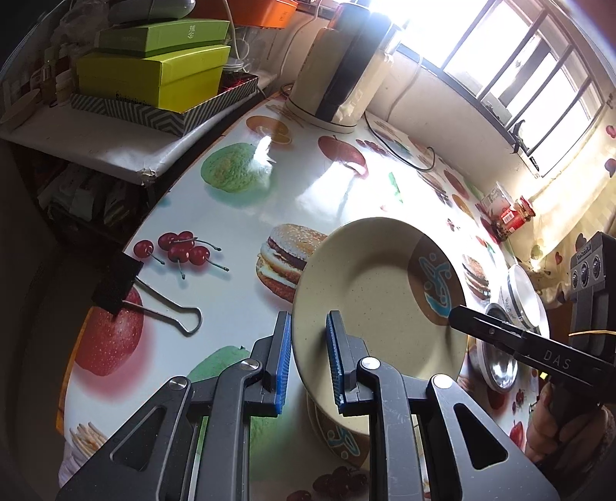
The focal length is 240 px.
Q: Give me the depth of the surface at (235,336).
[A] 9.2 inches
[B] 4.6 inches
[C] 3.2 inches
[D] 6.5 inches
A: [D]
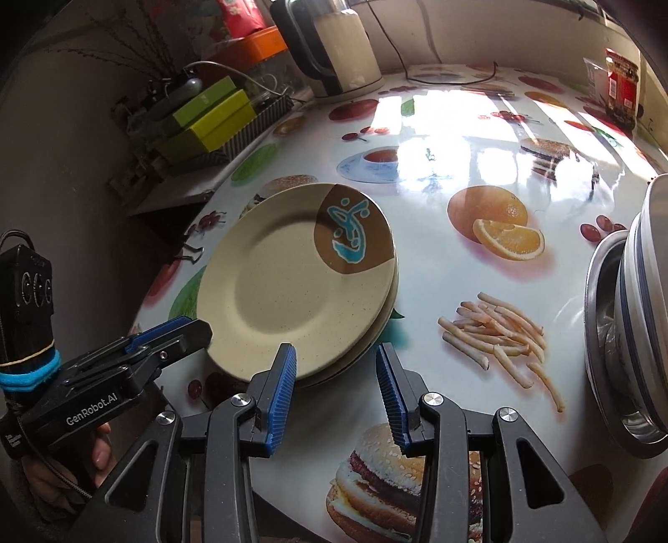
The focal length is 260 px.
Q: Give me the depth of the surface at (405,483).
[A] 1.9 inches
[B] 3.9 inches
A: [B]
